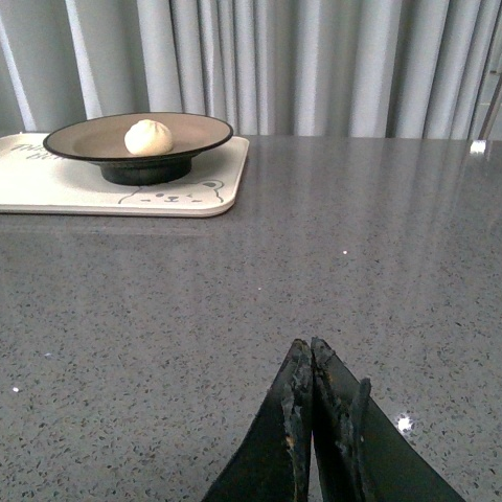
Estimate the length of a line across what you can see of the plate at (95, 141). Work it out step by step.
Real size ≈ 18.0 cm
Edges: (57, 155), (224, 143)
Apparent size = √((224 - 57)² + (155 - 143)²) = 167 px
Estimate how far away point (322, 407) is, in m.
0.08
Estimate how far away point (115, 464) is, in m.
0.19
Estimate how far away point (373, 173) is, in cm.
55.1
